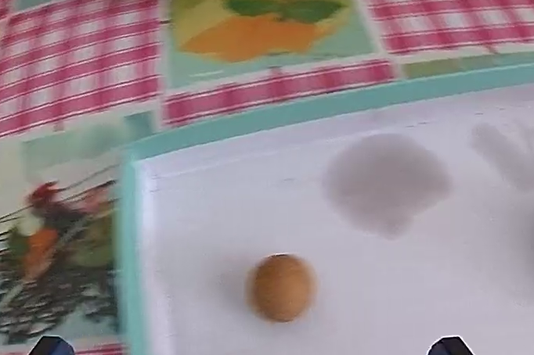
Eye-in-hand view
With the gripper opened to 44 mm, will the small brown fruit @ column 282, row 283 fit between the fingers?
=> Yes
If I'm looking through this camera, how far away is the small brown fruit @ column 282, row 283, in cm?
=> About 18.0 cm
